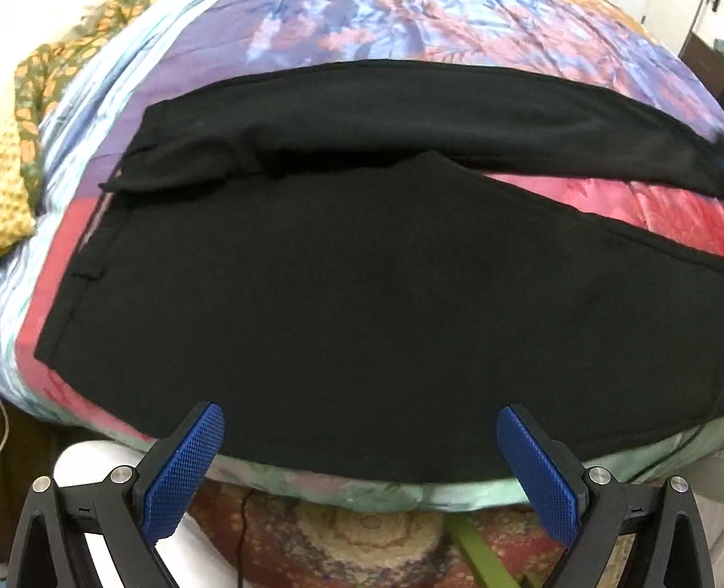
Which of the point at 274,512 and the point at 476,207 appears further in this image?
the point at 274,512

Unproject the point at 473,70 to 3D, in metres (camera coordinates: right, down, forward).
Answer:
(0.123, -0.248, 0.287)

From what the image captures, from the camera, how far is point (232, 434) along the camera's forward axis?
16.7 centimetres

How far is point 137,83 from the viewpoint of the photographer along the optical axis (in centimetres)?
36.5

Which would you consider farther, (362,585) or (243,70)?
(362,585)

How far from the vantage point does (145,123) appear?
0.30m

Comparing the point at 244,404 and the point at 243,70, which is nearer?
the point at 244,404

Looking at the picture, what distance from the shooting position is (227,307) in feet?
0.65

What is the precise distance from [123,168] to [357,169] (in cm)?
26.0

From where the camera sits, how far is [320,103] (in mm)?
265

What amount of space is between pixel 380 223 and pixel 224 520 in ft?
2.23

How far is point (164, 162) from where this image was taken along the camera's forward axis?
24.6 centimetres

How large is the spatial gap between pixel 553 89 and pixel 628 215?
0.17 m

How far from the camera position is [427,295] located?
0.612ft

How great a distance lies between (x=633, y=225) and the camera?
0.20 metres

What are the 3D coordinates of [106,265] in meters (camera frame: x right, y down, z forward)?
(-0.221, -0.027, 0.222)

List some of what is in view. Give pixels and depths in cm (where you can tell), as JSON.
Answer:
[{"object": "black cable", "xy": [239, 558]}, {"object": "colourful patchwork bedspread", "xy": [363, 15]}, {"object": "patterned red rug", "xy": [363, 550], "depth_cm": 49.4}]

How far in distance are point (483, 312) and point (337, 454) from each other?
11.3 centimetres
